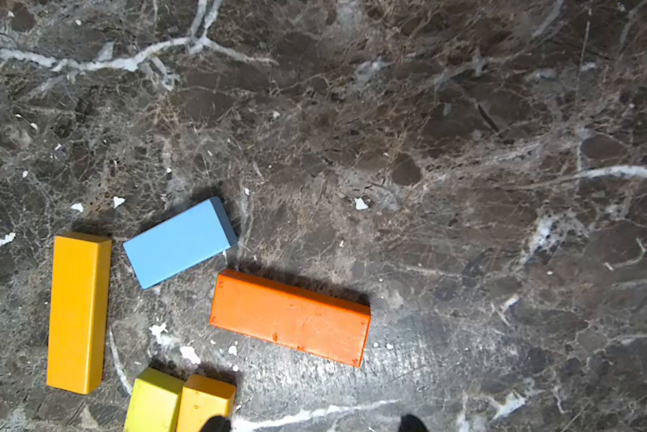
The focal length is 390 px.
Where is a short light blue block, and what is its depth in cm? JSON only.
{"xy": [196, 235], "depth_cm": 21.9}
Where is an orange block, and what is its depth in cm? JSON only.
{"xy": [312, 323], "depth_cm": 21.5}
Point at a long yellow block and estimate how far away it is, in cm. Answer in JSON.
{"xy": [79, 281], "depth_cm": 23.3}
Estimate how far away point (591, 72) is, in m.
0.196
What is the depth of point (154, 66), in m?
0.228
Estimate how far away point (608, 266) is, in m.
0.204
